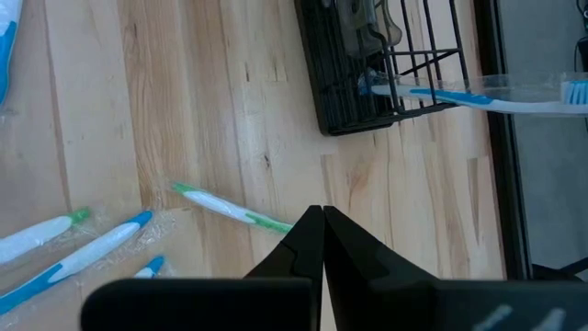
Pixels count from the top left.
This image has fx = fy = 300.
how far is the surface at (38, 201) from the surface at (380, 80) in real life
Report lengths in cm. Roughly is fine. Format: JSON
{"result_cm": 28}

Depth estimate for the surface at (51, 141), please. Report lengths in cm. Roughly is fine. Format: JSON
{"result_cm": 20}

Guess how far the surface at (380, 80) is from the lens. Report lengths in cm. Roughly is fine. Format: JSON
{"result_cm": 27}

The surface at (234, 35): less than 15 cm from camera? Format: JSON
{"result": false}

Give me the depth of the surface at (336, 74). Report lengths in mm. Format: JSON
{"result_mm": 261}

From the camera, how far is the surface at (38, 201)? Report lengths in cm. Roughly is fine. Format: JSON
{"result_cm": 20}

